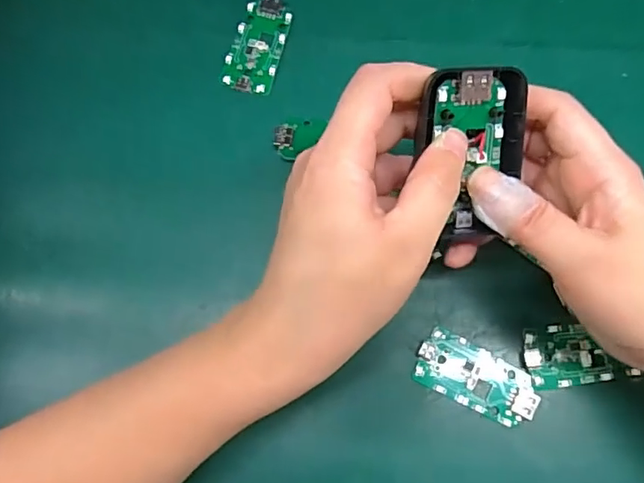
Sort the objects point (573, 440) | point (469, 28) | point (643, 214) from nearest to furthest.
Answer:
point (643, 214) → point (573, 440) → point (469, 28)

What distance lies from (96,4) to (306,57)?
144 mm

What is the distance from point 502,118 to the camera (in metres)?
0.210

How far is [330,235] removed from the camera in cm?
17.8

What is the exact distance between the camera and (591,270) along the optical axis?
19.0 centimetres

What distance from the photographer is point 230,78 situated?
0.319m

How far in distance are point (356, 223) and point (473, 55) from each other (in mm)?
179

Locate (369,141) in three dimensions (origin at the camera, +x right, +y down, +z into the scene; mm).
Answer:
(18, -36, 189)

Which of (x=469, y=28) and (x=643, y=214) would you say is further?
(x=469, y=28)

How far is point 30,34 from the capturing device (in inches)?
13.40

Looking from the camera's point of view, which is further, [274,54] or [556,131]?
[274,54]

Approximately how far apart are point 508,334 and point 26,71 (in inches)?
12.81

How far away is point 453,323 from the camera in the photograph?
281 millimetres

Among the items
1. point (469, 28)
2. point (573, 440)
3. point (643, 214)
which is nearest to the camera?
point (643, 214)

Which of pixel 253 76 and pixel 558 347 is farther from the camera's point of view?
pixel 253 76

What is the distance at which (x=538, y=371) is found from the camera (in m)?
0.269

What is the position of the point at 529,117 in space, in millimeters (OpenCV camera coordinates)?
(88, -52, 215)

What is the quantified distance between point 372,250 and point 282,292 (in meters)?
0.037

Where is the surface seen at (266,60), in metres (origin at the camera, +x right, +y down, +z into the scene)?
(-0.033, -0.111, 0.321)

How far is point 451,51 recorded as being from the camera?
0.304m

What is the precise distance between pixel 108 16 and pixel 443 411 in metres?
0.314

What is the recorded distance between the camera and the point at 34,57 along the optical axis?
332 millimetres
